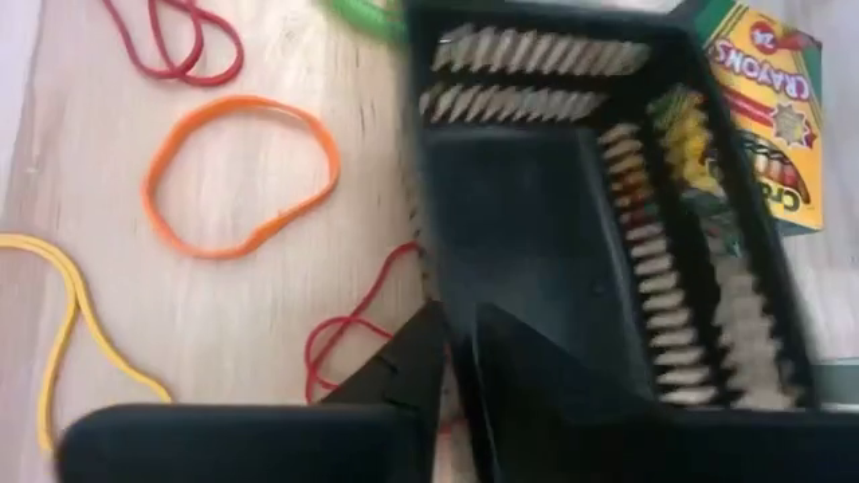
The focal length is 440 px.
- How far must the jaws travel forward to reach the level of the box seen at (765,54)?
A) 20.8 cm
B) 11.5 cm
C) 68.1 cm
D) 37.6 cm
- B) 11.5 cm
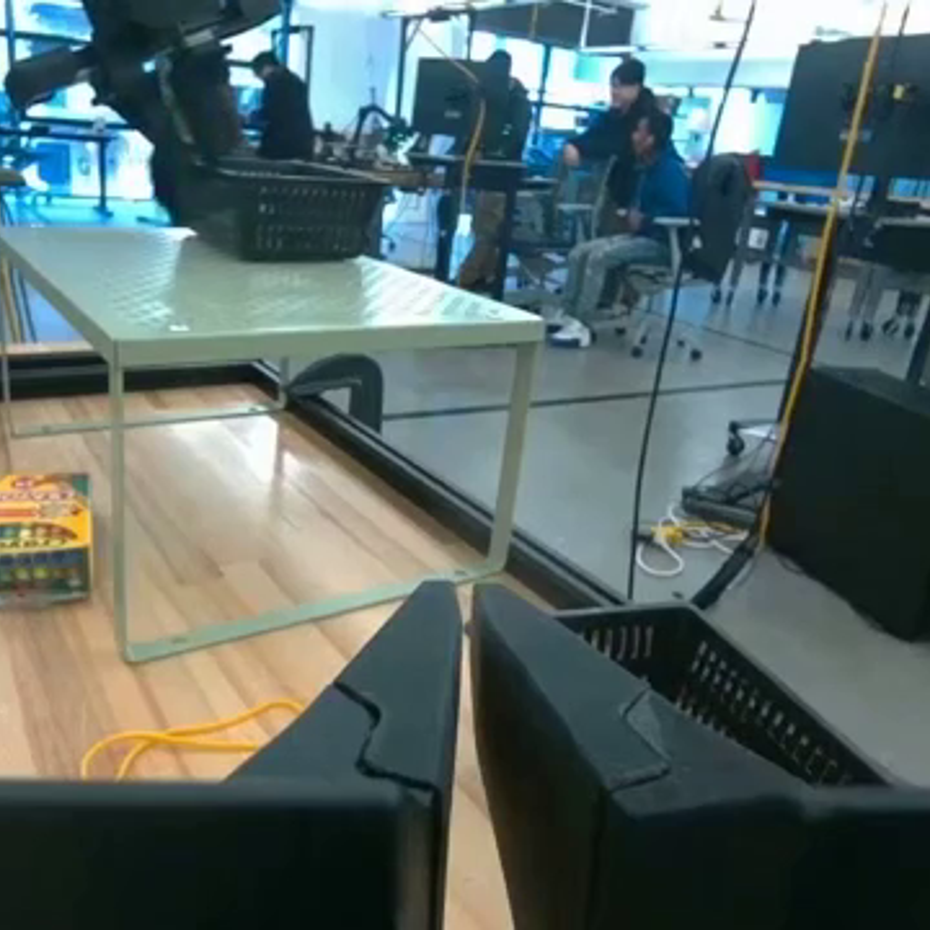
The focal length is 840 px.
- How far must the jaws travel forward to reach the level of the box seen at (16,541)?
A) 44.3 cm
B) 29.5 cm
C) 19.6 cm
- B) 29.5 cm
